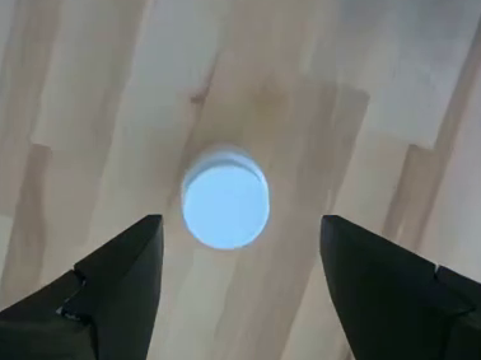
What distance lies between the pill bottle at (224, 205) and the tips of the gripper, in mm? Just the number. 62
